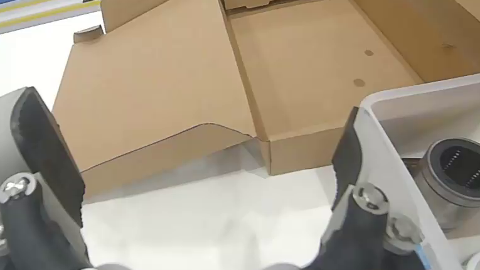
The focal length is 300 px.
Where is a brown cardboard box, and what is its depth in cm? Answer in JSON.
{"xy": [197, 65], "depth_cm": 35.2}
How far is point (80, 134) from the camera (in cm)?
37.1
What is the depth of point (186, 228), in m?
0.286
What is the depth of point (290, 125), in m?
0.338
